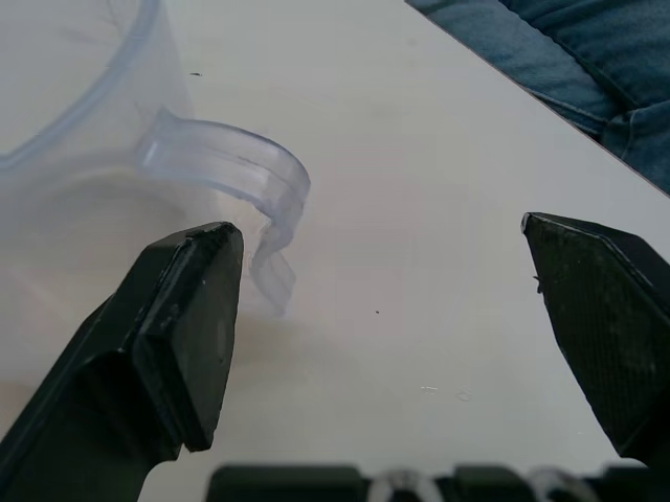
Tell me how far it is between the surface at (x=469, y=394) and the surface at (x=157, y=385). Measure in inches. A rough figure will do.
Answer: 4 in
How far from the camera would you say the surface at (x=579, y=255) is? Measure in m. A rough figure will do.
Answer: 0.08 m
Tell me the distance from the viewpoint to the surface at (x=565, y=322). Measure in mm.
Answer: 82 mm
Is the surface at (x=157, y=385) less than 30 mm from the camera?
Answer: no
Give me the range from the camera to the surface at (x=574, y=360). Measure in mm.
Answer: 78 mm
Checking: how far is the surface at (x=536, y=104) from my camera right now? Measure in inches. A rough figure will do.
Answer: 9 in
